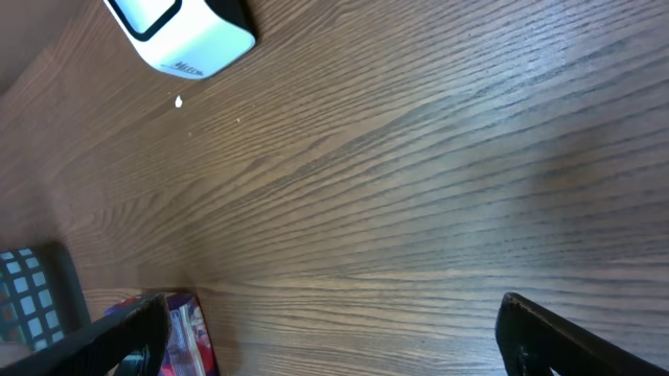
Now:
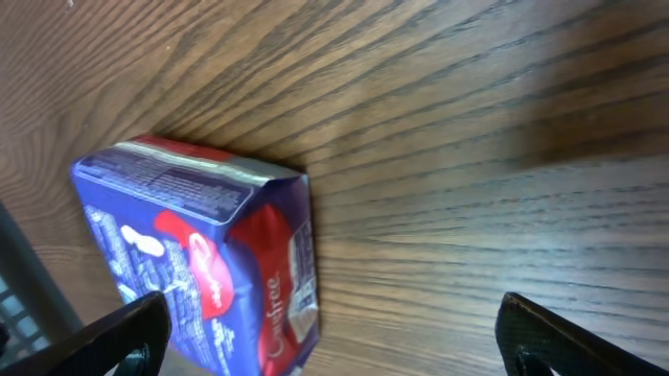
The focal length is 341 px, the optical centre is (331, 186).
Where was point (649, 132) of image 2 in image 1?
[461, 225]
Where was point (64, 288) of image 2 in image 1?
hidden
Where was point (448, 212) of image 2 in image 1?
[388, 260]
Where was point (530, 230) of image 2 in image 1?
[424, 270]
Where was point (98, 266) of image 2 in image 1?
hidden
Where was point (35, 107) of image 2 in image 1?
[137, 185]
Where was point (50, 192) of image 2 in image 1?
[123, 245]
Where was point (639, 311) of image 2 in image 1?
[474, 312]
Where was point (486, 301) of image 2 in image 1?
[409, 312]
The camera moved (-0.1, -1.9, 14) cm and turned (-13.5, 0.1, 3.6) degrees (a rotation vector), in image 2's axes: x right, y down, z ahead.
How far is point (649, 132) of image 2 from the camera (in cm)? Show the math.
Match in image 1: (461, 225)
Lens distortion: small
Without the rotation = (461, 225) rotated by (13.5, -0.1, -3.6) degrees = (460, 136)
Disparity in x = 460 - 649 = -189 px
Pixels from centre = 460 - 331 = 129 px
Depth = (focal length * move right - pixels from centre * move ahead) / disparity = (341 * (-0.1) - 129 * 14) / (-189) = (-34.1 - 1806) / (-189) = -1840.1 / (-189) = 9.7 cm
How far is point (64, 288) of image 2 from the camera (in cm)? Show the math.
Match in image 1: hidden, so can't triangulate
Depth by eye: about 49.4 cm
